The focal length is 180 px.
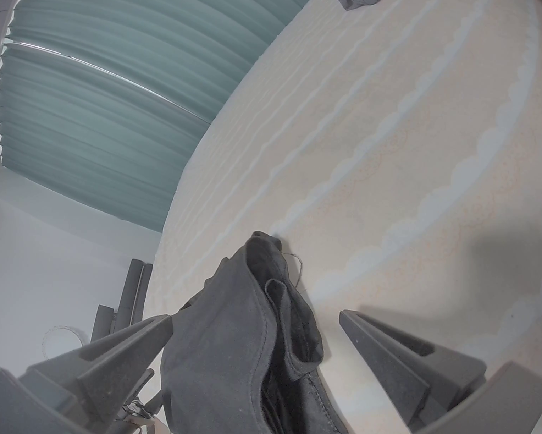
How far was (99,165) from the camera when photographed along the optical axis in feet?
4.539

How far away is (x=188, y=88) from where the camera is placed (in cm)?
118.5

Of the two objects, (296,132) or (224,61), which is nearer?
(296,132)

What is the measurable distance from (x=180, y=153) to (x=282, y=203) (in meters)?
1.729

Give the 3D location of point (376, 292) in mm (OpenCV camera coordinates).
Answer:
(61, 42, 93)

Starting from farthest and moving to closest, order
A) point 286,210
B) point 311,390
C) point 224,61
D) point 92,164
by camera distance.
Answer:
point 92,164 → point 224,61 → point 286,210 → point 311,390

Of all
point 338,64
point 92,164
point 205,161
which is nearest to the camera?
point 338,64

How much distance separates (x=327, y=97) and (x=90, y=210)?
8.791ft

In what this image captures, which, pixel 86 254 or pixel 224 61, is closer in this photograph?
pixel 224 61

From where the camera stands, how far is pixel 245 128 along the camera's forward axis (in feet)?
1.373

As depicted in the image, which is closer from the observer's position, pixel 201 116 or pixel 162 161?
pixel 201 116

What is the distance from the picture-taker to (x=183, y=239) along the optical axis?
0.469 metres

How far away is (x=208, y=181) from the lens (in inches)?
19.12

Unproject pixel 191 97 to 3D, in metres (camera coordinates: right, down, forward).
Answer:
(-0.618, -0.970, 1.242)

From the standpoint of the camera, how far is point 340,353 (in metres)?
0.090

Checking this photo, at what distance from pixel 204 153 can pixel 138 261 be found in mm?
1843

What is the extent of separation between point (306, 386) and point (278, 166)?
225 mm

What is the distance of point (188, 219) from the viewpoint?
0.511 meters

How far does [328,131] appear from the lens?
0.598ft

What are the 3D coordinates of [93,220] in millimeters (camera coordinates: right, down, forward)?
(-2109, 26, 1603)

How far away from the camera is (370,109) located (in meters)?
0.147

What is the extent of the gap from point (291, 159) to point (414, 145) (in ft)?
0.443

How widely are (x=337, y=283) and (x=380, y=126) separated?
0.128 meters
